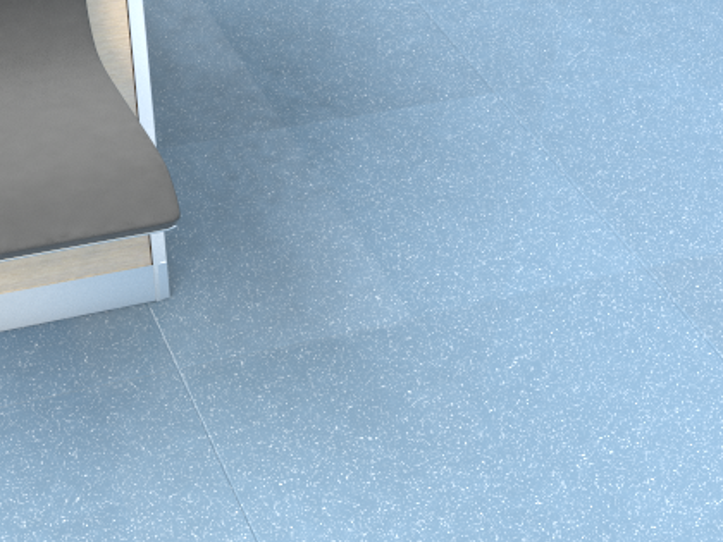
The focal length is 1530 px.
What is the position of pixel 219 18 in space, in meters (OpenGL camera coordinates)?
(-0.26, 0.46, -2.76)

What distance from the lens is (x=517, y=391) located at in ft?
6.88

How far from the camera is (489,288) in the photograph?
2.26 m

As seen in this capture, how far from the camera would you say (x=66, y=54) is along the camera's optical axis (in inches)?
75.7

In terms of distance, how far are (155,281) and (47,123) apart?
0.42 metres

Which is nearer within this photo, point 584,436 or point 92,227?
point 92,227

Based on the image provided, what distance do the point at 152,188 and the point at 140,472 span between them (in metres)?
0.41

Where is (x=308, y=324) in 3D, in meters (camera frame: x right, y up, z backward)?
(-0.07, -0.08, -2.16)

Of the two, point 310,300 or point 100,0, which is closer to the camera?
point 100,0

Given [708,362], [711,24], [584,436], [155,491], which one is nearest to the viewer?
[155,491]

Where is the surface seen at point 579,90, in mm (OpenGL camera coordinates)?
(377, 315, -2690)

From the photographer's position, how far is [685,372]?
2161 millimetres

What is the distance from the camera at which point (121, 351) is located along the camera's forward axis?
208 cm

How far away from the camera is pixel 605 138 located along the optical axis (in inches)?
102

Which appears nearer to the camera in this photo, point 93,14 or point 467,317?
point 93,14

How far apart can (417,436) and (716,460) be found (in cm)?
39

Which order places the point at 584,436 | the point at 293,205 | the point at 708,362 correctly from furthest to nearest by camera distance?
the point at 293,205, the point at 708,362, the point at 584,436

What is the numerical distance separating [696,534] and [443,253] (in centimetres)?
59

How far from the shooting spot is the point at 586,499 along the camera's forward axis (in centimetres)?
196

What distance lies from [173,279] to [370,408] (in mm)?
367

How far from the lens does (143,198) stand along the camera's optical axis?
1.70 meters

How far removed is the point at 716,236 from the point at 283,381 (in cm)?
76

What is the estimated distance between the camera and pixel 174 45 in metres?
2.68
